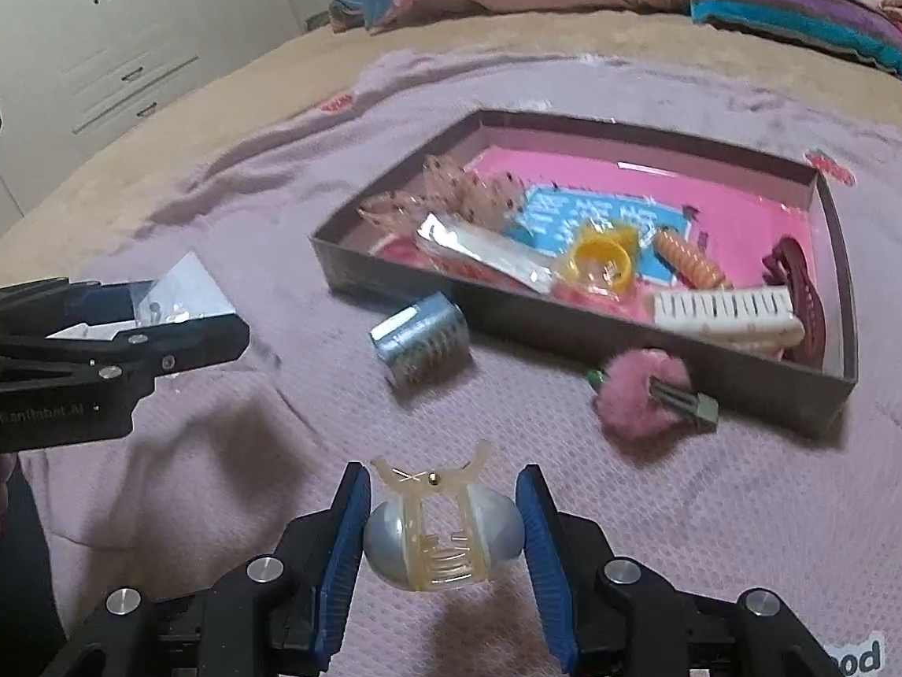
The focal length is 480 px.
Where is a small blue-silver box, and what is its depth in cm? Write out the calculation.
Location: (420, 338)
Edge pixels: (381, 362), (467, 322)
Span in pixels = √((467 − 381)² + (362 − 322)²) = 95 px
Actual span ≈ 4.4 cm
Distance = focal length × actual span / span in pixels = 480 × 4.4 / 95 = 22.2 cm
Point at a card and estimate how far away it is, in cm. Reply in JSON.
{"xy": [188, 287], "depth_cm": 19.2}
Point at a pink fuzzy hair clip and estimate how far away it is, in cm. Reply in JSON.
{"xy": [637, 397], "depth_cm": 17.8}
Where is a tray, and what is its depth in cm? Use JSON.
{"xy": [778, 393], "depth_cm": 17.1}
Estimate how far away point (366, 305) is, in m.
0.286
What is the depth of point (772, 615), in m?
0.057
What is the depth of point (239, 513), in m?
0.204
